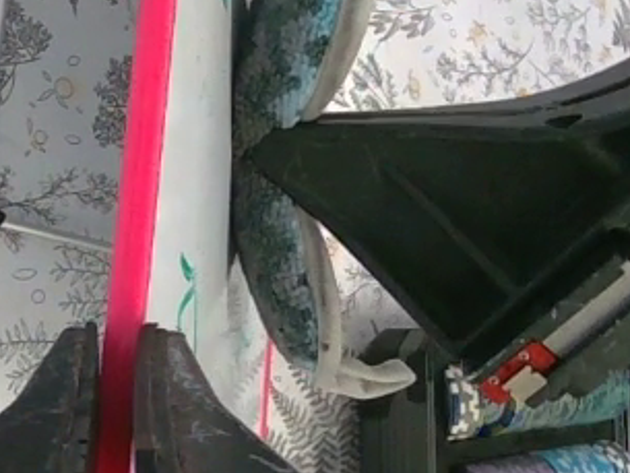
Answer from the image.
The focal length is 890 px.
The spot at (x=533, y=48) vs the spot at (x=354, y=3): how much deeper into the scene is the first? In cm, please.
Answer: Approximately 46cm.
Report the depth value at the spot at (x=102, y=350). In cm, please.
Answer: Looks like 13cm.
Work out whether the spot at (x=515, y=46) or the spot at (x=114, y=104) is the more distant one.
Answer: It would be the spot at (x=515, y=46).
